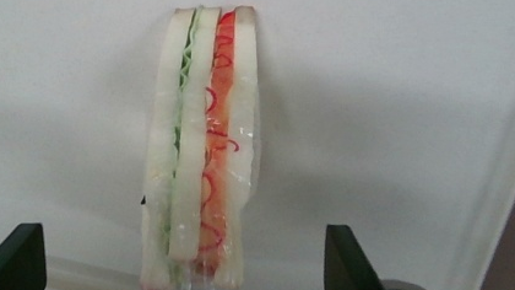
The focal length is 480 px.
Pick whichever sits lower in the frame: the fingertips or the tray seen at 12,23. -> the fingertips
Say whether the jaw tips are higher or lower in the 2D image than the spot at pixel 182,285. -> higher
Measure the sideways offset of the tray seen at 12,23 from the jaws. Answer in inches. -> left: 4.4 inches
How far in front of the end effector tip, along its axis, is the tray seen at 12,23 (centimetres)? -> 13.0 centimetres
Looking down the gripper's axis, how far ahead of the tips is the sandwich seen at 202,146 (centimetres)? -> 6.2 centimetres
